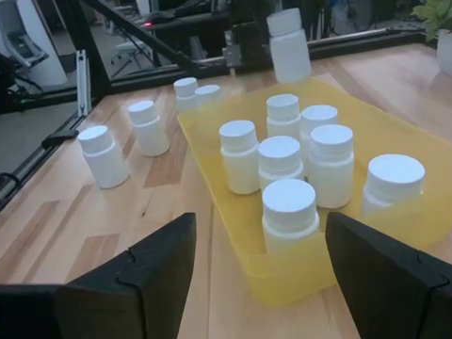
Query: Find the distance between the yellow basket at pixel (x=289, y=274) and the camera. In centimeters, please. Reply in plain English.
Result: The distance between the lens and the yellow basket at pixel (x=289, y=274) is 19.6 cm.
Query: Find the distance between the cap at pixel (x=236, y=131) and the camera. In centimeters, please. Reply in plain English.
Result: The distance between the lens and the cap at pixel (x=236, y=131) is 29.8 cm.
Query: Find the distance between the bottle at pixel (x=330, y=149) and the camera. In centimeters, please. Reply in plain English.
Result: The distance between the lens and the bottle at pixel (x=330, y=149) is 25.4 cm.
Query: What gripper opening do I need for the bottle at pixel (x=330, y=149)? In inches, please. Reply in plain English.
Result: The real-world width of the bottle at pixel (x=330, y=149) is close to 1.5 in.
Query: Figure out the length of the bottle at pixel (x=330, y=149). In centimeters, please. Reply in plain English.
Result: The estimated length of the bottle at pixel (x=330, y=149) is 7.6 cm.
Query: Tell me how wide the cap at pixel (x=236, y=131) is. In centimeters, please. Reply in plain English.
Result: The span of the cap at pixel (x=236, y=131) from edge to edge is 3.5 cm.
